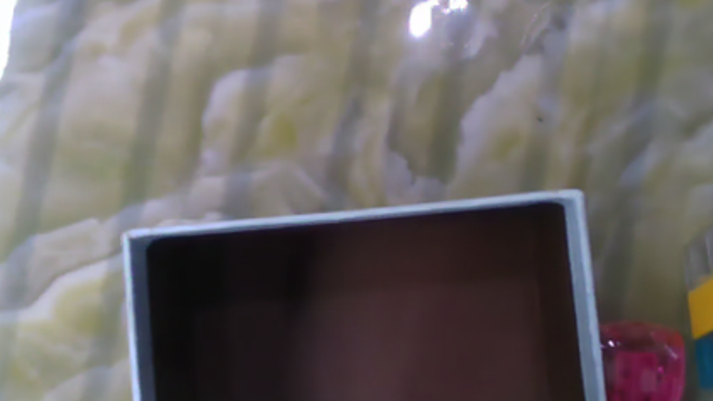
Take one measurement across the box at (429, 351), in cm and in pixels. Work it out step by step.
True size ≈ 15.0 cm
Edges: (133, 372), (596, 340)
Size in pixels = √((596 − 133)² + (372 − 340)²) = 464 px
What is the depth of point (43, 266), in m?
0.308
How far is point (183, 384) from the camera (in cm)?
30.1
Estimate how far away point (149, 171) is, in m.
0.311
